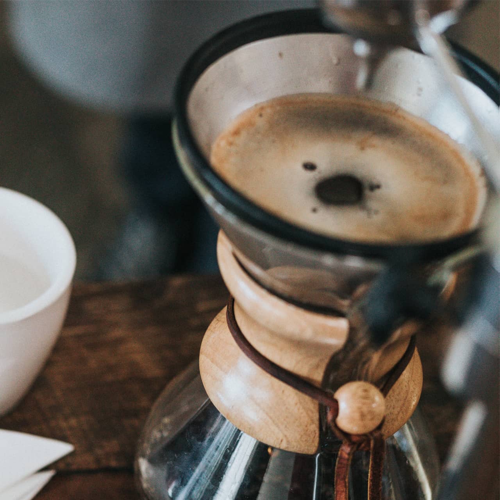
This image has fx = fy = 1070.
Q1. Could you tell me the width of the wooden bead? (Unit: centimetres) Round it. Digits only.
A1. 2

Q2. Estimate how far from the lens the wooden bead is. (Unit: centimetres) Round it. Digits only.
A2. 41

